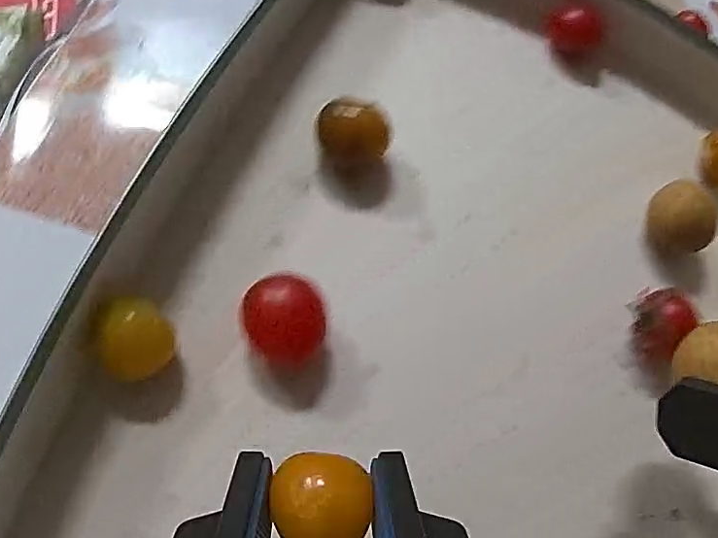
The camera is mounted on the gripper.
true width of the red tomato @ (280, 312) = 2 centimetres
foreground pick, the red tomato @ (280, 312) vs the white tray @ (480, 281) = The red tomato
